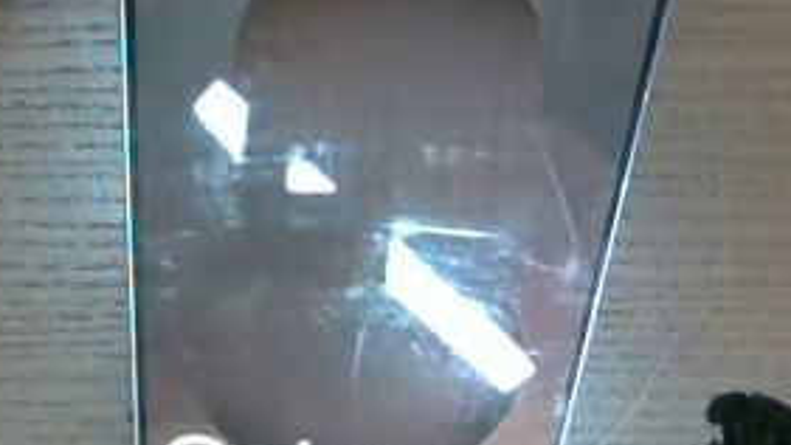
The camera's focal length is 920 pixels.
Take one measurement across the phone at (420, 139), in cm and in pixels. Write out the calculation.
True span ≈ 7.5 cm
Edge pixels: (127, 123), (630, 152)
Span in pixels = √((630 - 127)² + (152 - 123)²) = 504 px
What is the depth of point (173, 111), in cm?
13.5
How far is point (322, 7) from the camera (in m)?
0.128
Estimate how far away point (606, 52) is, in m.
0.131
